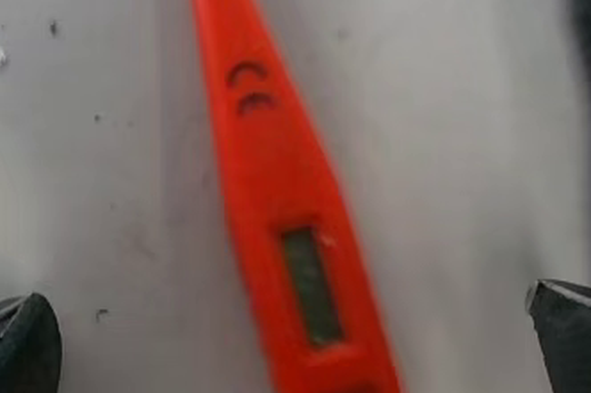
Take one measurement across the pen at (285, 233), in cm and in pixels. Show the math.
Real span ~ 1.6 cm
Edge pixels: (235, 248), (348, 215)
Span in pixels = sqrt((348 - 235)**2 + (248 - 215)**2) = 118 px
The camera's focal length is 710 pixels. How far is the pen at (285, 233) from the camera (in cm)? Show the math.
Depth = focal length * real span / span in pixels = 710 * 1.6 / 118 = 9.6 cm
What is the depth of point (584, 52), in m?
0.112
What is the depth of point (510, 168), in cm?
10.8
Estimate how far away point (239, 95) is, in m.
0.098
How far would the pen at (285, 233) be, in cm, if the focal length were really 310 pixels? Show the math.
Depth = focal length * real span / span in pixels = 310 * 1.6 / 118 = 4.2 cm
